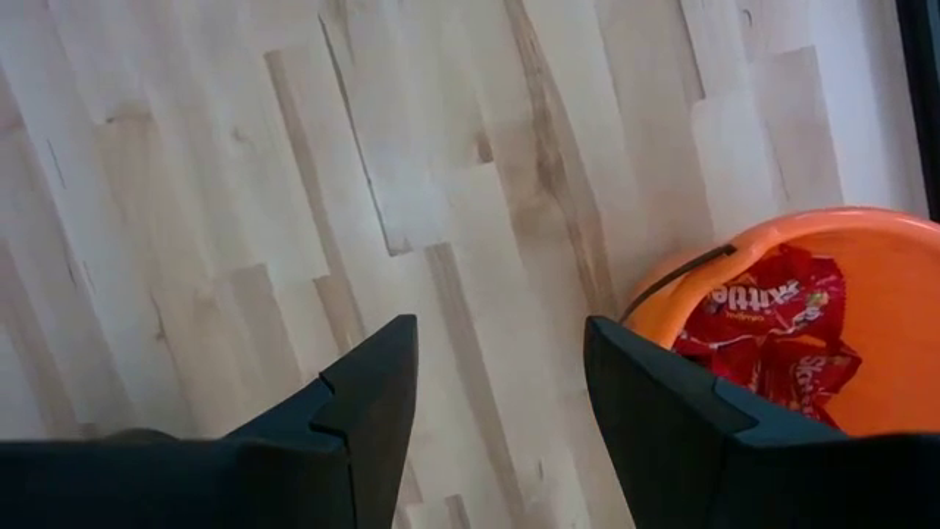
Q1. What lateral correction lines the TCP up with the orange bucket near (883, 243)? Answer in a sentence.
A1. With respect to the gripper tips, the lateral displacement of the orange bucket near (883, 243) is 17.0 cm to the right.

Q2. In the approach direction, what's the distance between the fingertips and the orange bucket near (883, 243)? Answer in a sentence.
A2. The approach depth from the fingertips to the orange bucket near (883, 243) is about 10.1 cm.

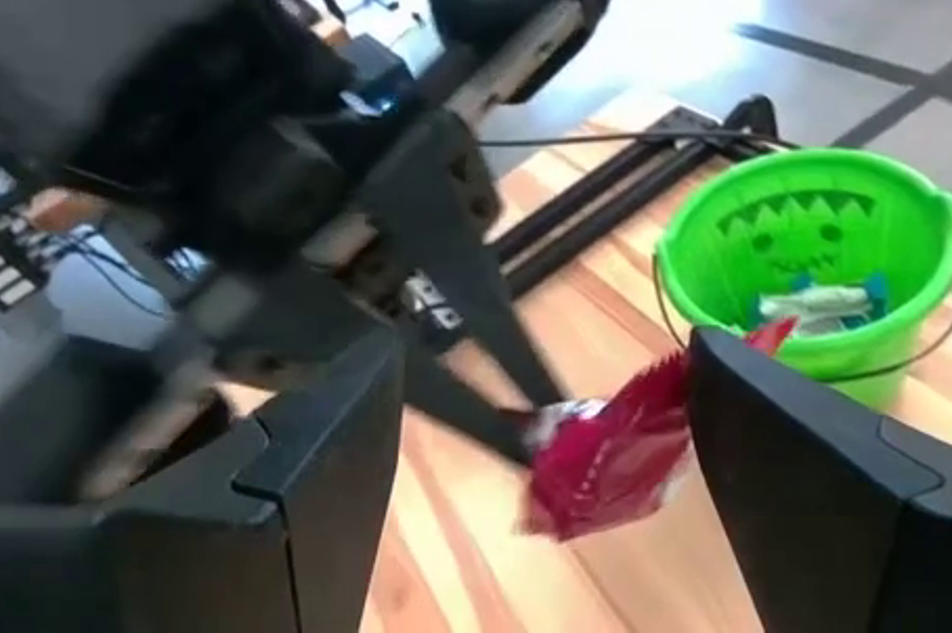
Q3. What lateral correction lines the TCP up with the green bucket near (827, 214)? Answer in a sentence.
A3. With respect to the gripper tips, the lateral displacement of the green bucket near (827, 214) is 21.8 cm to the right.

Q4. In the approach direction, what's the distance between the fingertips and the green bucket near (827, 214)? Answer in a sentence.
A4. The approach depth from the fingertips to the green bucket near (827, 214) is about 35.7 cm.

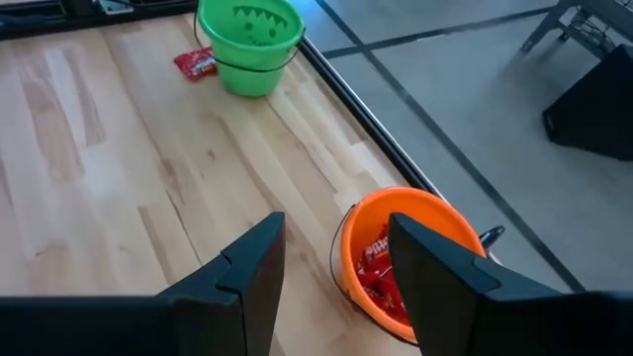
Q5. What lateral correction lines the TCP up with the orange bucket near (407, 201)? Answer in a sentence.
A5. With respect to the gripper tips, the lateral displacement of the orange bucket near (407, 201) is 10.3 cm to the right.

Q6. In the approach direction, what's the distance between the fingertips and the orange bucket near (407, 201)? Answer in a sentence.
A6. The approach depth from the fingertips to the orange bucket near (407, 201) is about 26.5 cm.

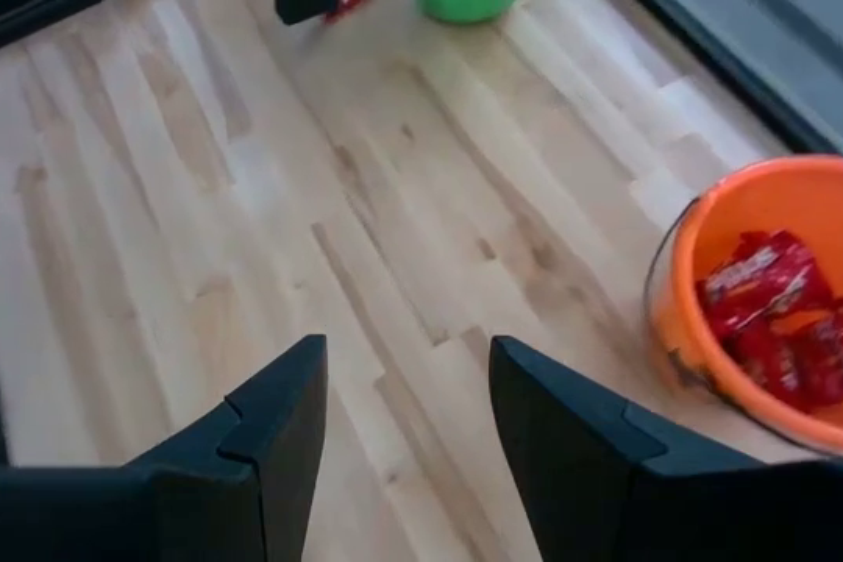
Q7. What lateral correction lines the TCP up with the orange bucket near (801, 194)? Answer in a sentence.
A7. With respect to the gripper tips, the lateral displacement of the orange bucket near (801, 194) is 25.8 cm to the right.

Q8. In the approach direction, what's the distance between the fingertips and the orange bucket near (801, 194)? Answer in a sentence.
A8. The approach depth from the fingertips to the orange bucket near (801, 194) is about 22.0 cm.

